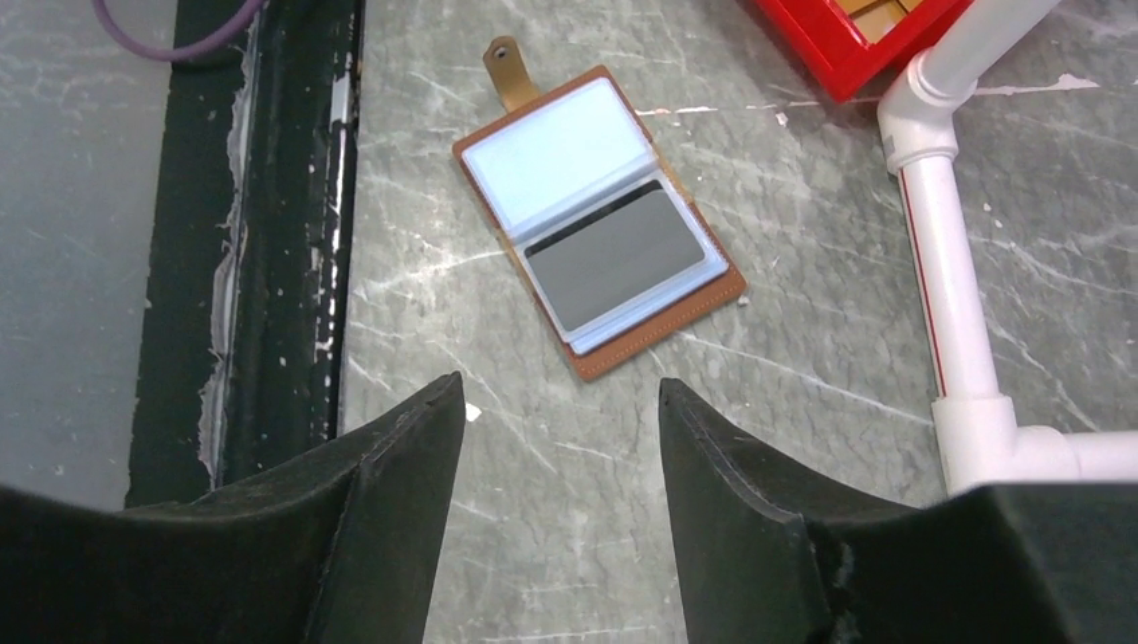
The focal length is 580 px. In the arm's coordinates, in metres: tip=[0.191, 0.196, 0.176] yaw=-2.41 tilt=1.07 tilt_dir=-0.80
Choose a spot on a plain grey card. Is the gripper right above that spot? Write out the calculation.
Plain grey card: at (617, 251)
Spot straight below the gripper: (594, 417)
Error right in the image ≈ 0.014 m
Error up in the image ≈ 0.089 m
Image right, in the arm's axes = (cos(yaw), sin(yaw)) = (cos(-2.41), sin(-2.41)) = (-0.744, -0.668)
Image up, in the arm's axes = (-sin(yaw), cos(yaw)) = (0.668, -0.744)
Move = error right * image right + error up * image up = 0.014 * (-0.744, -0.668) + 0.089 * (0.668, -0.744) = (0.049, -0.076) m
Goal = tip + move = (0.191, 0.196) + (0.049, -0.076) = (0.240, 0.120) m
Length of the move = sqrt(0.049^2 + (-0.076)^2) = 0.090 m
Lined up (within 0.02 m)? 0.090 >= 0.02, so no
